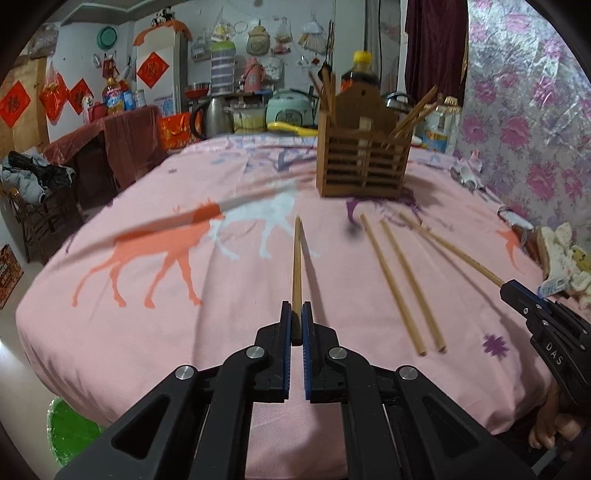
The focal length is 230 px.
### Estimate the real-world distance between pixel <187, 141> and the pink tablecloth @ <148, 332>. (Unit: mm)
2050 mm or so.

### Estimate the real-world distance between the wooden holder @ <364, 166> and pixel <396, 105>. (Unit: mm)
821 mm or so.

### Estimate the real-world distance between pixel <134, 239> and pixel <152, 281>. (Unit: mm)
98 mm or so.

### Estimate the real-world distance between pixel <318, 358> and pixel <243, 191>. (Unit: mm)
318 mm or so.

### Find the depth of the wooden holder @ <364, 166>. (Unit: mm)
Estimated at 330 mm.

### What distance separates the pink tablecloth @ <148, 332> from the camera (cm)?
The depth is 15.1 cm.

